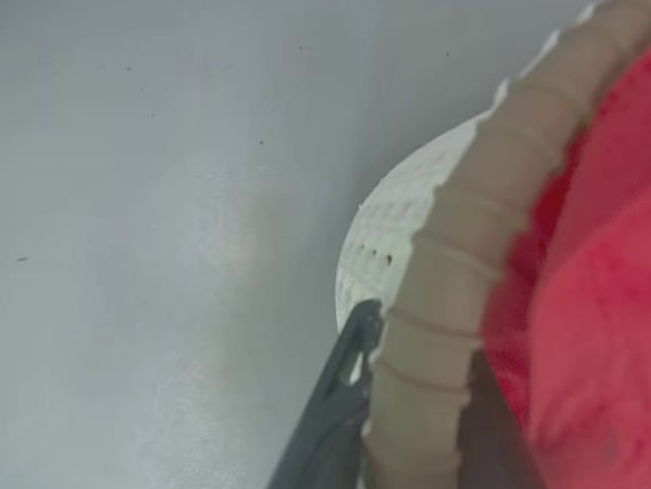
Q: From where this photo was taken, how far away is point <272, 27>?
A: The depth is 0.262 m.
Q: please estimate depth for point <48, 88>
A: I'd say 0.259 m.
Q: what is distance between point <307, 355> and point <46, 107>
A: roughly 0.159 m
Q: Point <170, 85> and point <15, 328>: distance?
A: Around 0.129 m, point to point.
